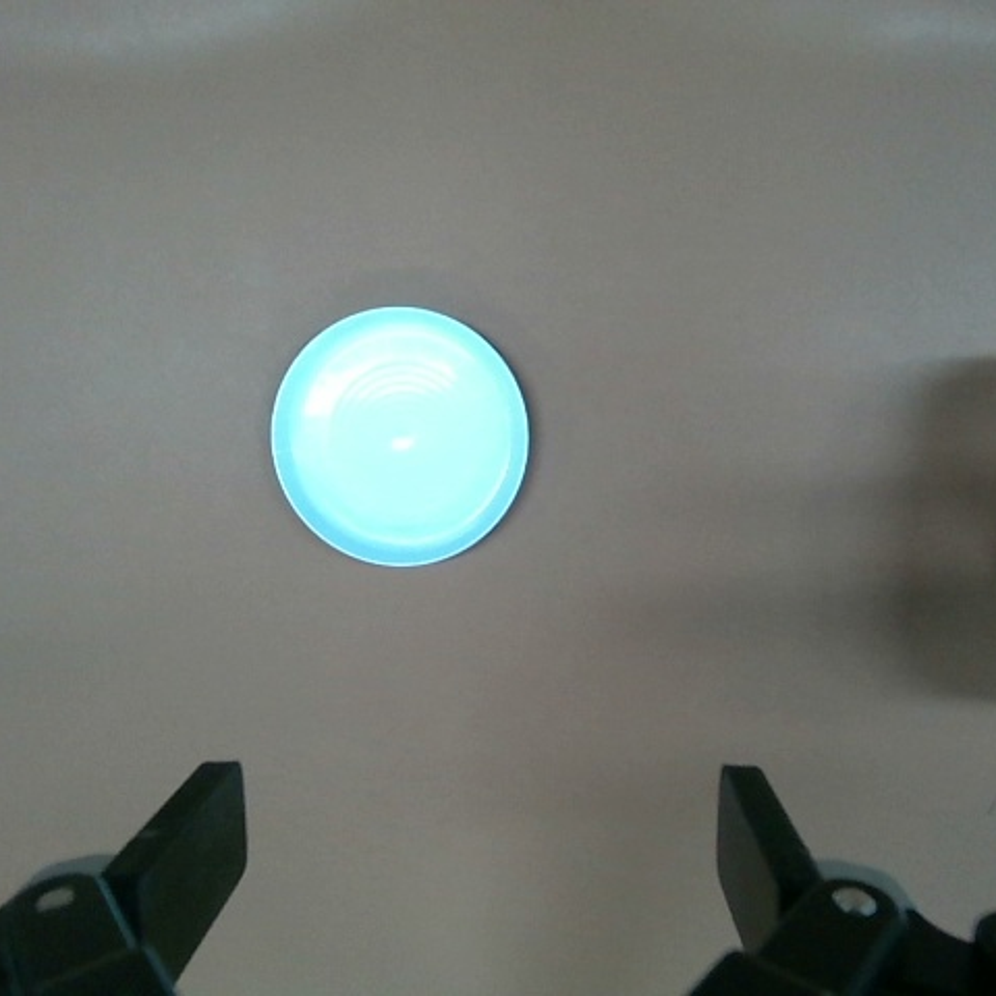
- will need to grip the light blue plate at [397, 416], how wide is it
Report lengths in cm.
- About 18.6 centimeters.
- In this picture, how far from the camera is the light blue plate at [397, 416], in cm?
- About 58.7 centimeters.
